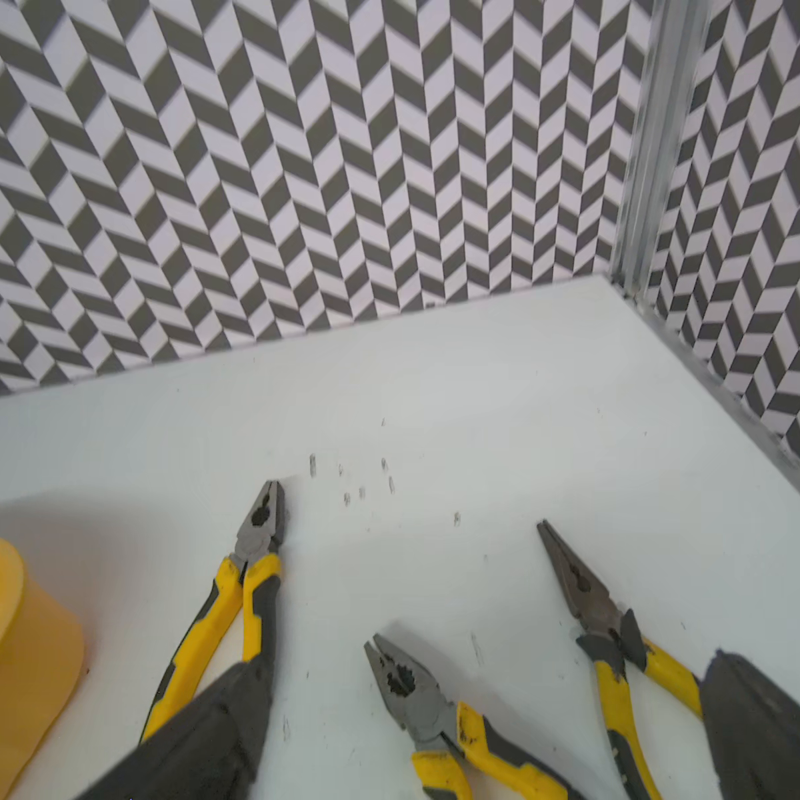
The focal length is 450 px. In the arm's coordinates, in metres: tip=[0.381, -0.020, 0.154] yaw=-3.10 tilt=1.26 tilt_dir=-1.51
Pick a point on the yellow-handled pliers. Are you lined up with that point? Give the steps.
Yellow-handled pliers: pixel (613, 640)
Going straight down, the gripper lands at: (477, 798)
Offset right in the image ~ 0.072 m
Offset up in the image ~ 0.058 m
Image right, in the arm's axes = (cos(yaw), sin(yaw)) = (cos(-3.10), sin(-3.10)) = (-0.999, -0.042)
Image up, in the arm's axes = (-sin(yaw), cos(yaw)) = (0.042, -0.999)
Move = offset right * image right + offset up * image up = 0.072 * (-0.999, -0.042) + 0.058 * (0.042, -0.999) = (-0.069, -0.061) m
Target = tip + move = (0.381, -0.020) + (-0.069, -0.061) = (0.312, -0.081) m
Length of the move = sqrt((-0.069)**2 + (-0.061)**2) = 0.092 m
Lined up (within 0.02 m)? 0.092 >= 0.02, so no
